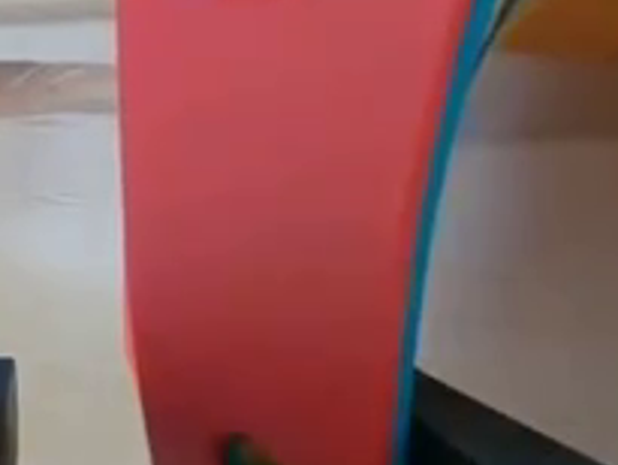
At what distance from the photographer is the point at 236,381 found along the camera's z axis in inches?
3.60

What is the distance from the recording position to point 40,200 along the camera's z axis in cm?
21.2

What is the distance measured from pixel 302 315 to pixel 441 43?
0.084 feet

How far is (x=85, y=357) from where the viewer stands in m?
0.200

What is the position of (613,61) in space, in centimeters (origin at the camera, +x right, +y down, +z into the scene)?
(4.0, -2.3, 14.2)

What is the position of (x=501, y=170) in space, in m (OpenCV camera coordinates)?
(0.027, -0.009, 0.150)

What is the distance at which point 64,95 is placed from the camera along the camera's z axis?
20.9cm

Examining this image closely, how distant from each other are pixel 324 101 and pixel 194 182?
15 mm

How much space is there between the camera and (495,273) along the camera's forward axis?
5.90 inches

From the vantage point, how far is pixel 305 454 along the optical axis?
0.091 m

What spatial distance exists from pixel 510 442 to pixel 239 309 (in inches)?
0.99

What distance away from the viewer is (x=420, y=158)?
7.8 cm

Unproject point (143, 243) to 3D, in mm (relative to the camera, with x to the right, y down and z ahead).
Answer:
(-16, 1, 92)

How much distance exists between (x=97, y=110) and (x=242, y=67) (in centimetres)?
12.6

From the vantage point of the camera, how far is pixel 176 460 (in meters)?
0.099

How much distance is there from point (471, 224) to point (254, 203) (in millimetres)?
73

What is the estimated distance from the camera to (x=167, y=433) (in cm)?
9.8
